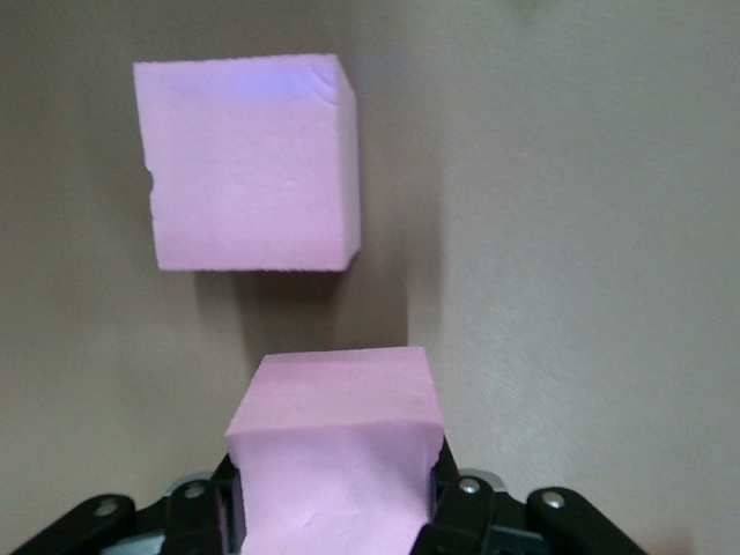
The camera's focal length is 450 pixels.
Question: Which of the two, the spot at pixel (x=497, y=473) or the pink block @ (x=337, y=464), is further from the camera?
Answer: The spot at pixel (x=497, y=473).

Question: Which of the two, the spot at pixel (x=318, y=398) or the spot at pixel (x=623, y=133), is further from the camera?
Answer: The spot at pixel (x=623, y=133).

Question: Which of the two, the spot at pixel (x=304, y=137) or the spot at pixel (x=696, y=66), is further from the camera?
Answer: The spot at pixel (x=696, y=66).

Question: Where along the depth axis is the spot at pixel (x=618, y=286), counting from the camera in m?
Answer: 0.192 meters.

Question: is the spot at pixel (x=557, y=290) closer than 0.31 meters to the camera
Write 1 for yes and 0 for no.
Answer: 1

